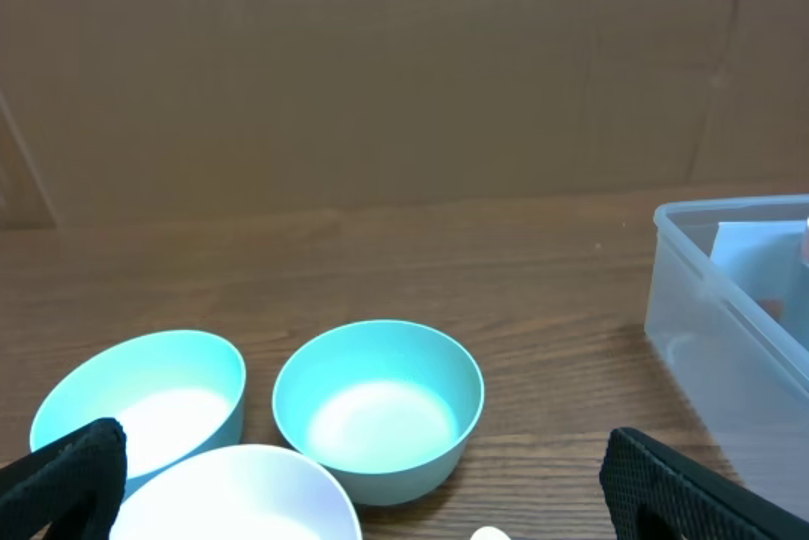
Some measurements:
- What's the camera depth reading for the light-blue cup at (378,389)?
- 33.2cm, roughly.
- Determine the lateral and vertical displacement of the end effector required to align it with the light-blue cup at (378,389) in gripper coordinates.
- Move the gripper 0.6cm to the right and 14.6cm down.
